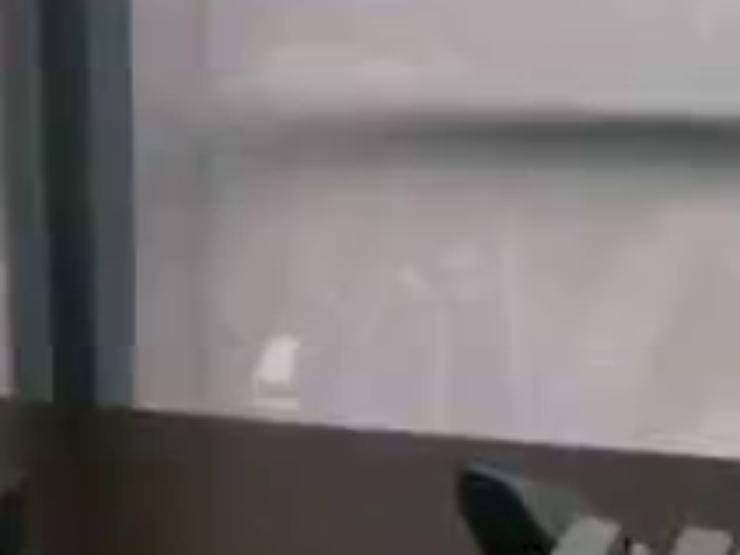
| the surface at (144,260) depth value (meters) | 0.825 |
| depth to the surface at (242,179) (meters) | 0.807 |
| range to the surface at (207,270) (meters) | 0.826 |
| the surface at (424,375) distance to camera (meters) | 0.842 |
| the surface at (232,277) ↔ the surface at (452,68) distance (meters) | 0.215 |
| the surface at (479,298) z-depth (meters) | 0.825 |
